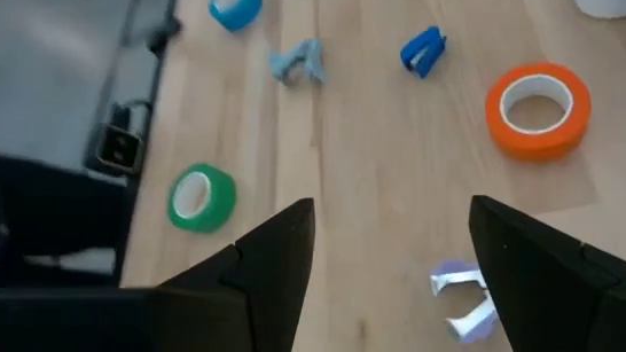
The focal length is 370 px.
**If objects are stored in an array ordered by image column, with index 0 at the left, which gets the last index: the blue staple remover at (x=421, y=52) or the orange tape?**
the orange tape

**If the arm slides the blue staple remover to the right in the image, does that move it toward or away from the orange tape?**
toward

